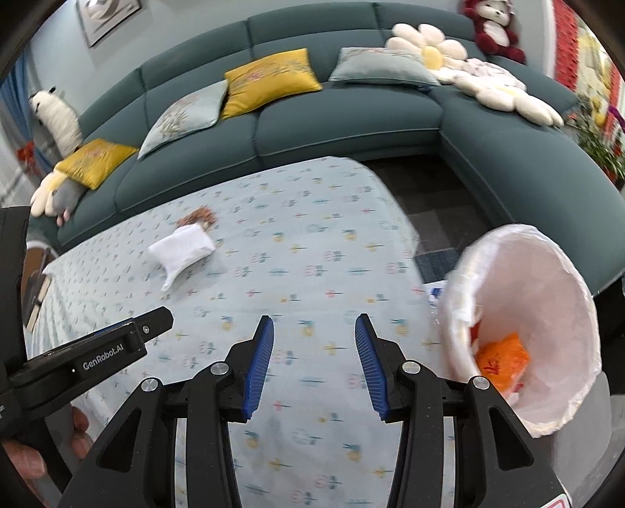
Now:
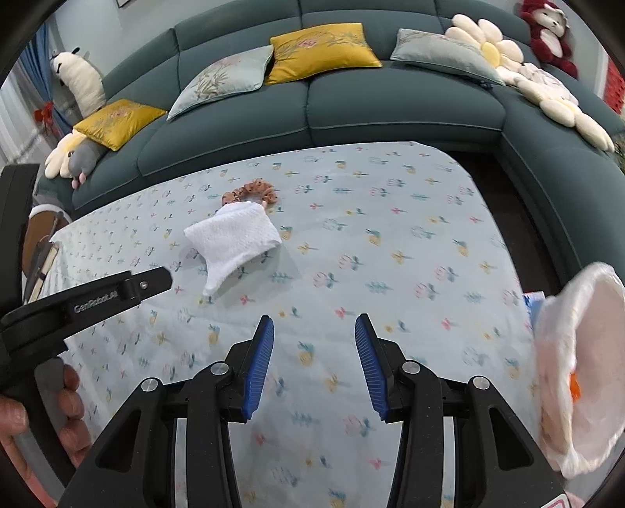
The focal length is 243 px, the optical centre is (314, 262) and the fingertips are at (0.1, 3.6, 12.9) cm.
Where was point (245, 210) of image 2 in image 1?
[188, 230]
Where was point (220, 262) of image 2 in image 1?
[175, 269]
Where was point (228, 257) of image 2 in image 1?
[179, 265]
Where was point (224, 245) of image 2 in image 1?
[176, 257]
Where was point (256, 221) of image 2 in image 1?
[196, 237]
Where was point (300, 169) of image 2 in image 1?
[234, 194]
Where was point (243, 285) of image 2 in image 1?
[189, 283]
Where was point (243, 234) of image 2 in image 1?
[189, 247]
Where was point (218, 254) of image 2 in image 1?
[172, 264]
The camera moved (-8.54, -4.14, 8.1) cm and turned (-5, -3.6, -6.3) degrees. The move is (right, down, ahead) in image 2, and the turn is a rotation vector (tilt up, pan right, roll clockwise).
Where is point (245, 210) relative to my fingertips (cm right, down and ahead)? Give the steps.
Match in image 1: (188, 230)
Lens distortion: too large to triangulate
Estimated depth ≈ 24.9 cm
Right of the camera ≈ -7.3 cm
Down from the camera ≈ -5.6 cm
Offset = (right, down, depth) − fingertips = (-7.3, -5.6, 24.9) − (0.1, 3.6, 12.9) = (-7.4, -9.2, 12.0) cm
Between the fingers? no
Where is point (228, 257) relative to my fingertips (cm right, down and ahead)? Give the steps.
Match in image 1: (179, 265)
Lens distortion: too large to triangulate
Estimated depth ≈ 25.1 cm
Right of the camera ≈ -9.3 cm
Down from the camera ≈ -0.6 cm
Offset = (right, down, depth) − fingertips = (-9.3, -0.6, 25.1) − (0.1, 3.6, 12.9) = (-9.4, -4.2, 12.2) cm
Between the fingers? no
